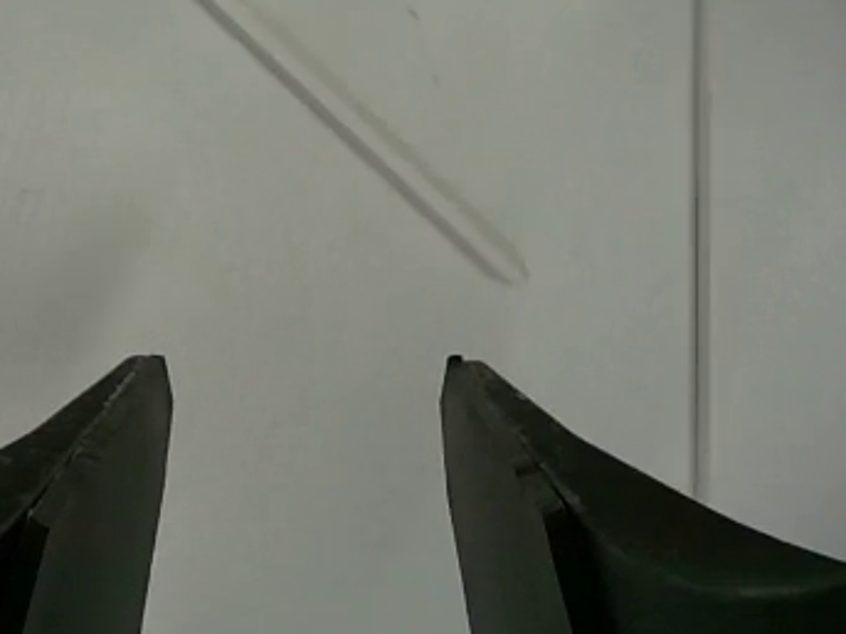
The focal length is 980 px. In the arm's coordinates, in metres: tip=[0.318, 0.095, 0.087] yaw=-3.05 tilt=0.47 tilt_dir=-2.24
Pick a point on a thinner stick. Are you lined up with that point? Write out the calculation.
Thinner stick: at (701, 201)
Where the gripper would land: (181, 159)
Error right in the picture ≈ 0.144 m
Error up in the picture ≈ -0.034 m
Picture right, in the arm's axes = (cos(yaw), sin(yaw)) = (cos(-3.05), sin(-3.05)) = (-0.996, -0.091)
Picture up, in the arm's axes = (-sin(yaw), cos(yaw)) = (0.091, -0.996)
Move = error right * picture right + error up * picture up = 0.144 * (-0.996, -0.091) + (-0.034) * (0.091, -0.996) = (-0.147, 0.021) m
Target = tip + move = (0.318, 0.095) + (-0.147, 0.021) = (0.171, 0.116) m
Length of the move = sqrt((-0.147)^2 + 0.021^2) = 0.148 m
Lined up (within 0.02 m)? 0.148 >= 0.02, so no
